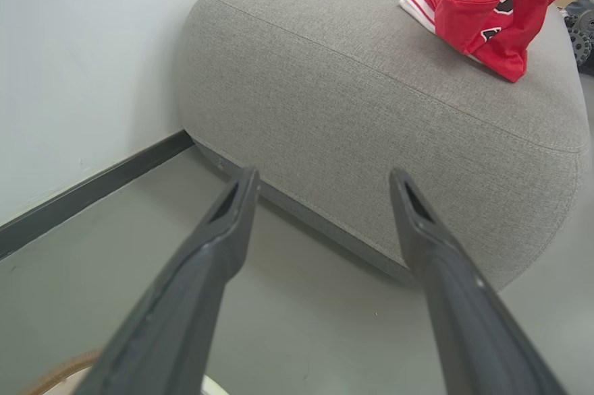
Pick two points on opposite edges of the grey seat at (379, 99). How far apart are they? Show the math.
Actual size ≈ 50.1 cm
Endpoints: (187, 16), (581, 188)
Apparent size = √((581 - 187)² + (188 - 16)²) = 430 px
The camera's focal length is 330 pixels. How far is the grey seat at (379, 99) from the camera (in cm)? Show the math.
Depth = focal length × actual size / apparent size = 330 × 50.1 / 430 = 38.4 cm
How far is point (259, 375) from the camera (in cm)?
38.4
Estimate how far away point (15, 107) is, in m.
0.340
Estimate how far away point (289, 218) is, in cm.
56.2
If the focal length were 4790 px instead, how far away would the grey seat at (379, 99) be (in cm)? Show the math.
Depth = focal length × actual size / apparent size = 4790 × 50.1 / 430 = 558.1 cm
